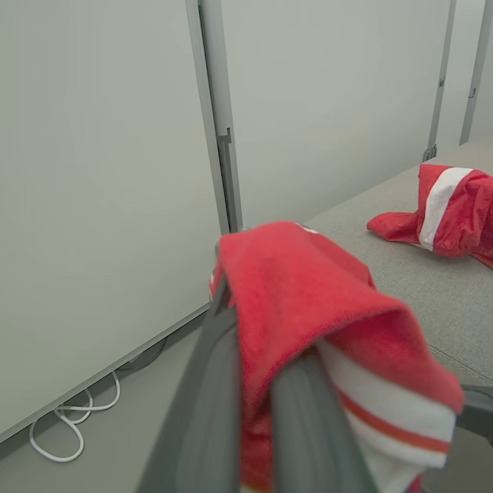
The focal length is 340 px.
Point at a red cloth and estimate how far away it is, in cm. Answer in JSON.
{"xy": [482, 206], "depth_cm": 42.7}
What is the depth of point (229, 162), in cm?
80.1
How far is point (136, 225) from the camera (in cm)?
68.5
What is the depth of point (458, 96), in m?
1.29
